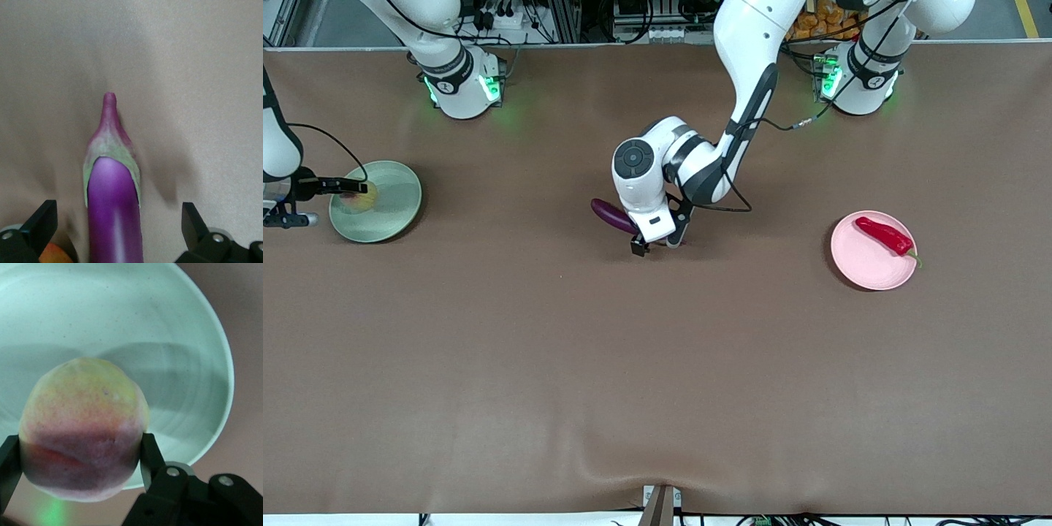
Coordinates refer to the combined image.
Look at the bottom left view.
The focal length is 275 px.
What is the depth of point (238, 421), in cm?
19.9
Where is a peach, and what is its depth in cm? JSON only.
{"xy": [83, 427], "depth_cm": 12.8}
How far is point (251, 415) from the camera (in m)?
0.195
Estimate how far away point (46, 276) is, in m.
0.167
